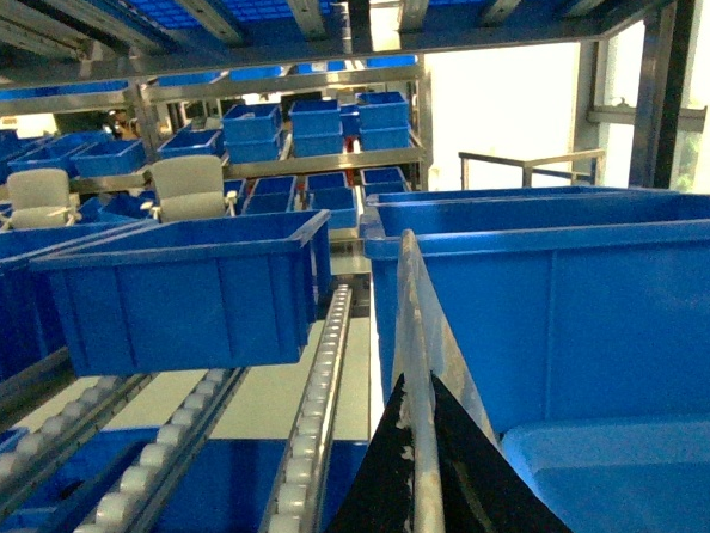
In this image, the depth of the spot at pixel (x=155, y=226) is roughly 93 centimeters.
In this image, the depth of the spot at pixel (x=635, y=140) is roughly 85 centimeters.
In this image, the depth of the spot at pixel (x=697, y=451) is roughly 36 centimeters.
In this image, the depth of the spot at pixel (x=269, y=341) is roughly 64 centimeters.
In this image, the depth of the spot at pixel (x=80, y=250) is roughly 68 centimeters.
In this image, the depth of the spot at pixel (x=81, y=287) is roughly 63 centimeters.
